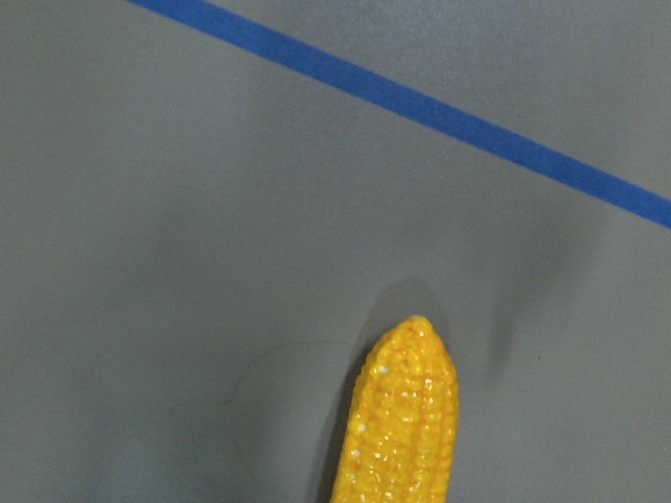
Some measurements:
<question>If you stretched a string from the spot at pixel (377, 463) straight to the spot at pixel (253, 172), how long would it be? No need to be exact.</question>
<answer>I'd say 107 millimeters.</answer>
<question>Camera distance of the spot at pixel (377, 463)? No need to be exact.</question>
<answer>155 millimeters, roughly.</answer>
<question>What's the range from the camera to the spot at pixel (253, 172)? No need to be exact.</question>
<answer>Looks like 172 millimeters.</answer>
<question>I'd like the distance from the camera to the spot at pixel (349, 143). No need to be exact.</question>
<answer>About 173 millimeters from the camera.</answer>
